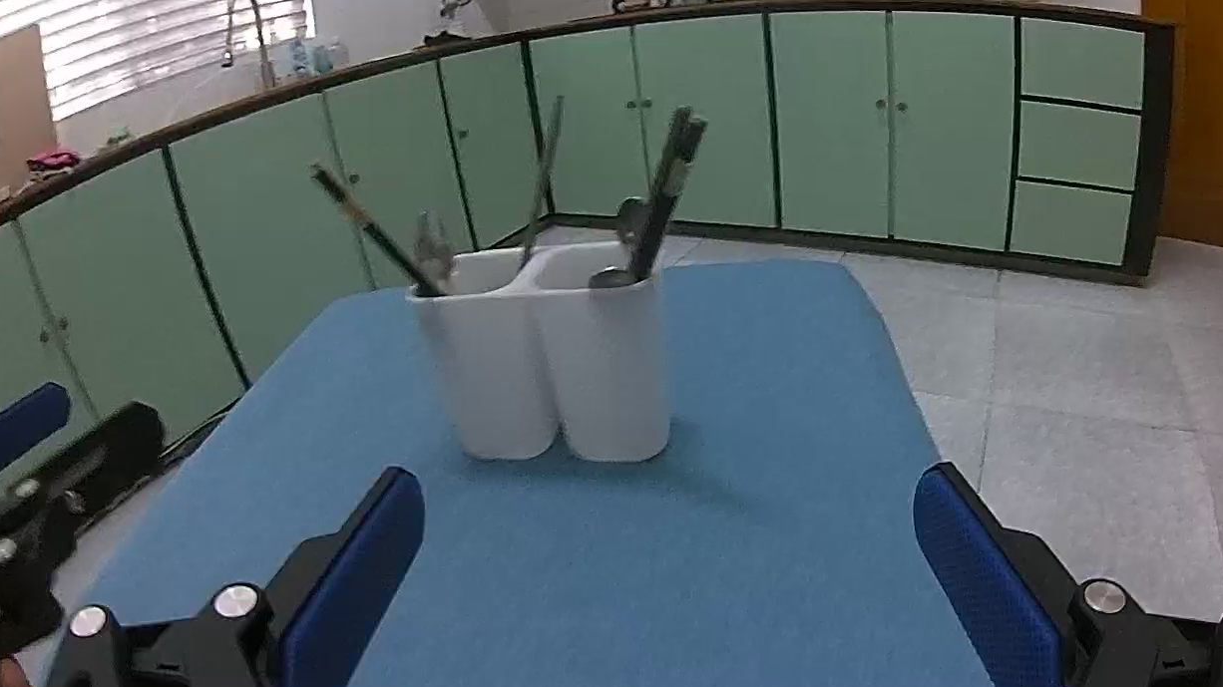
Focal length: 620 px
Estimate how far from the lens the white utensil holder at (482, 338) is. The depth is 34.3 centimetres.
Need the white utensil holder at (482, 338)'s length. That's around 13.5 centimetres.
